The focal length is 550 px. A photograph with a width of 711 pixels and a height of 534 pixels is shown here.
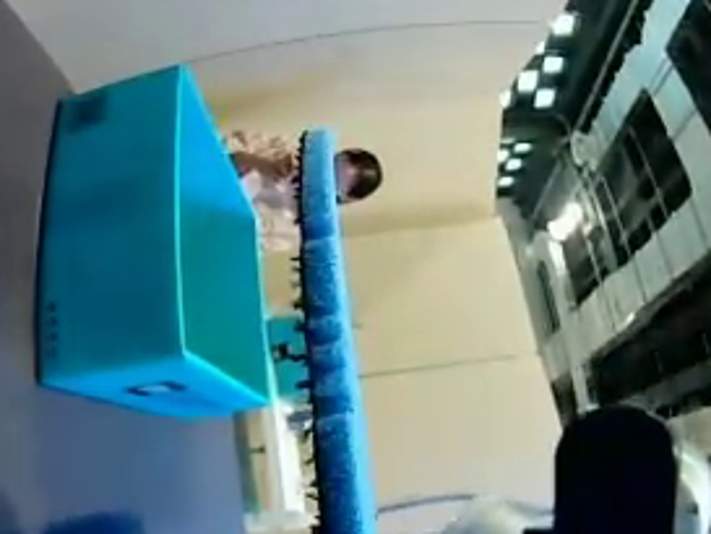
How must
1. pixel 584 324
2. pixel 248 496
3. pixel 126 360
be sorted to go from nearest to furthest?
pixel 126 360
pixel 248 496
pixel 584 324

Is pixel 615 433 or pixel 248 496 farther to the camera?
pixel 248 496

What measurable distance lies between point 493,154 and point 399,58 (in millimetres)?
923

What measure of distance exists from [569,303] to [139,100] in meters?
6.39

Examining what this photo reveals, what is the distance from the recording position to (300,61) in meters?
1.96

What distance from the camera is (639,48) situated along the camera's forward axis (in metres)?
4.54

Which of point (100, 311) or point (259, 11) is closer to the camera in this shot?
point (100, 311)

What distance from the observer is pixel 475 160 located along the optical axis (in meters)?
2.76

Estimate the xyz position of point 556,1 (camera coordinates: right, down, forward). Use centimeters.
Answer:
(68.0, -97.9, 171.0)

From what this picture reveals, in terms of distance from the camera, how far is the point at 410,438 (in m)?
2.35

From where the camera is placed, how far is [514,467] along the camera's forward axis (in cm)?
222.3

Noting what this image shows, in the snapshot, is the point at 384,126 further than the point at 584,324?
No

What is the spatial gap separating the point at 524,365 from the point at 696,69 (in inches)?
138.13

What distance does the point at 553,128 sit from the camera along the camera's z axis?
20.329 ft

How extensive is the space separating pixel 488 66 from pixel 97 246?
2026 millimetres

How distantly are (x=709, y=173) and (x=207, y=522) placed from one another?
4.64 meters

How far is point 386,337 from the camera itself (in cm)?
264.5

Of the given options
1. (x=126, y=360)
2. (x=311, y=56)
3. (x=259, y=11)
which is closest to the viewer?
(x=126, y=360)

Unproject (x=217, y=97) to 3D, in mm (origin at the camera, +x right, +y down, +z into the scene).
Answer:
(-543, -694, 2093)

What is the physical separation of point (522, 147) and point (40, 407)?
21.266 ft

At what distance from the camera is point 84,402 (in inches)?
18.97

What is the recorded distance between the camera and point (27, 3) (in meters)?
1.28

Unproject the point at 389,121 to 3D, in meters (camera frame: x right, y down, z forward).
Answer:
(0.150, -0.681, 2.490)
